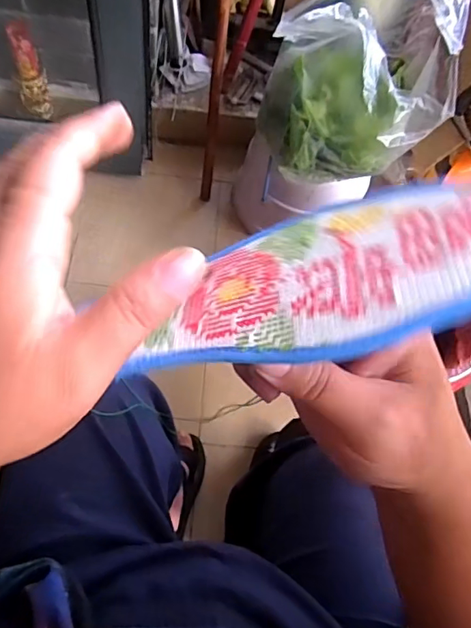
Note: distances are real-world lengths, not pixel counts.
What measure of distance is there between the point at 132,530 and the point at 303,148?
67.9 centimetres

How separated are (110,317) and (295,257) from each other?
82 mm

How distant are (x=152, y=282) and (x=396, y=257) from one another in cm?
8.7

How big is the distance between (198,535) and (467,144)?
86.9 centimetres

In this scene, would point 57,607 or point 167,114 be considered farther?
point 167,114

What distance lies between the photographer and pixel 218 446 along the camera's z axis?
3.233 feet

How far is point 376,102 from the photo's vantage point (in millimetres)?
782

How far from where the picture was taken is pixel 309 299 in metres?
0.19

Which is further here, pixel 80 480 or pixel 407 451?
pixel 80 480

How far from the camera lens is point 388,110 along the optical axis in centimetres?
77.6

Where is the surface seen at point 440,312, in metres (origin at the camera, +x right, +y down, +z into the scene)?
(0.064, 0.000, 0.162)

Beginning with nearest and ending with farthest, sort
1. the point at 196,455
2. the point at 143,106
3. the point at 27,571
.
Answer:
the point at 27,571
the point at 196,455
the point at 143,106

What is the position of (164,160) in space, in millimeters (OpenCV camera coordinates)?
(-172, -370, 1218)

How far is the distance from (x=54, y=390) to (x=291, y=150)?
80.1 centimetres

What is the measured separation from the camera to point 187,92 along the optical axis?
1167 mm

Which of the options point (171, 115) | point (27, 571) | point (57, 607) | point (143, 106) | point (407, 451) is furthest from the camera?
point (171, 115)

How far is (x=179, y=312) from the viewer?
0.704 feet

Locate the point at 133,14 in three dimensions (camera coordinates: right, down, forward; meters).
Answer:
(-0.169, -0.493, 0.828)

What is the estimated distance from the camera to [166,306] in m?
0.17

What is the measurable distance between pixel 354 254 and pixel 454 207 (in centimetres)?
3.8

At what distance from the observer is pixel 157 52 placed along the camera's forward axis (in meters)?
1.10

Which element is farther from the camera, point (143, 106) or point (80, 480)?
point (143, 106)

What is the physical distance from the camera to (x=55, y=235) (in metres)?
0.17
